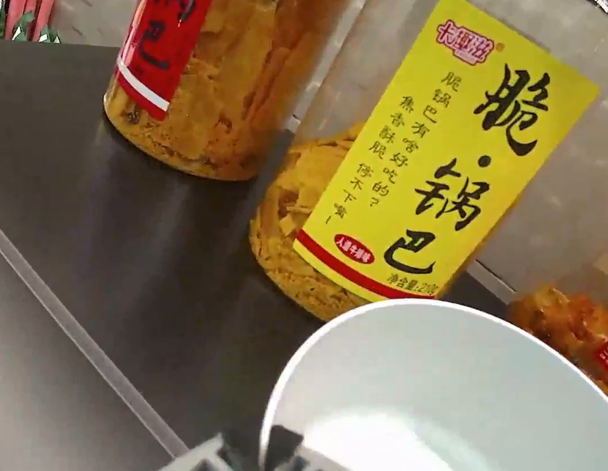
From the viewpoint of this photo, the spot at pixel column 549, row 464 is 16.8 cm away.
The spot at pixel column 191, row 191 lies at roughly 26.9 cm from the camera.
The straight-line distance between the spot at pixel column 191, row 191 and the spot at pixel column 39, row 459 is 16.2 cm.
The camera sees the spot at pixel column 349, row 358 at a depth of 16.3 cm.
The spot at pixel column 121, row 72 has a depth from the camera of 27.3 cm.
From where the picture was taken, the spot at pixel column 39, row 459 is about 12.8 cm away.
